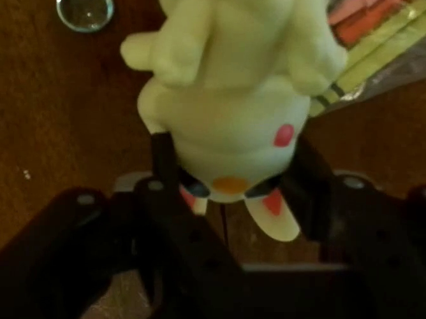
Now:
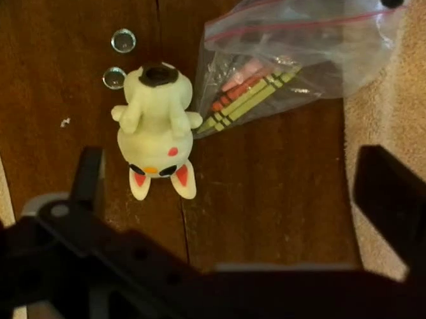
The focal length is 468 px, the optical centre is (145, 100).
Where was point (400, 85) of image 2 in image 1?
out of view
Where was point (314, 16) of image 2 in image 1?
out of view
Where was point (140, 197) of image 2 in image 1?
hidden
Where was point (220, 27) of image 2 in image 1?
out of view
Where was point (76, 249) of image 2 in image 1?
on the gripper
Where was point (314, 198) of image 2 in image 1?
out of view
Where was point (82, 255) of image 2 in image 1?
on the gripper
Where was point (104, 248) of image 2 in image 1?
on the gripper
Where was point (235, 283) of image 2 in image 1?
on the gripper
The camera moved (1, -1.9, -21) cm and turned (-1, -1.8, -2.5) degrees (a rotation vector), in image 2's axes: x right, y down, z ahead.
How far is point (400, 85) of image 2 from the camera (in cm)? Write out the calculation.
In image 1: out of view, so can't triangulate
Estimated depth ≈ 37.2 cm
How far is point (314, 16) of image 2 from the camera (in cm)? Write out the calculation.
In image 1: out of view, so can't triangulate
Estimated depth ≈ 28.8 cm
